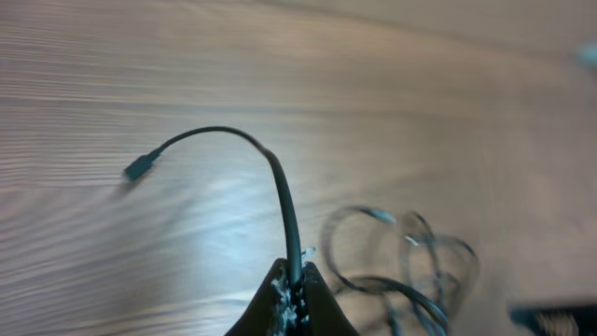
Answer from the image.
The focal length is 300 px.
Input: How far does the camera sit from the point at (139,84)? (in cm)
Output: Approx. 33.3 centimeters.
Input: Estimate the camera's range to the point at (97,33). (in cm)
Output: Approx. 33.0 centimeters.
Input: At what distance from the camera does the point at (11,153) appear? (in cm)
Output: Approx. 27.6 centimeters.
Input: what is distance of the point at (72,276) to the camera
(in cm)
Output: Approx. 27.0 centimeters.
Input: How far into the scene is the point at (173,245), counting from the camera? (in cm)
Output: Approx. 30.7 centimeters.
